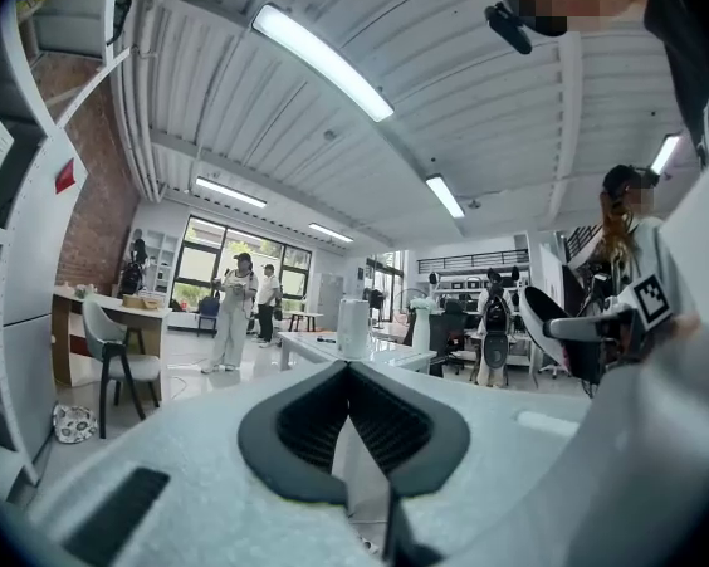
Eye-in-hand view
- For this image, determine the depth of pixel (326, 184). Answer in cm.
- roughly 283.7cm
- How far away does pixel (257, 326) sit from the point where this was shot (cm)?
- roughly 464.5cm
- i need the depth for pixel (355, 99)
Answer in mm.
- roughly 1089mm
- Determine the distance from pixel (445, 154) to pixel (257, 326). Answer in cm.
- roughly 537.7cm
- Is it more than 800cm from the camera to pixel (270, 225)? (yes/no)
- no
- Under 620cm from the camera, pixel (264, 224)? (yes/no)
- yes
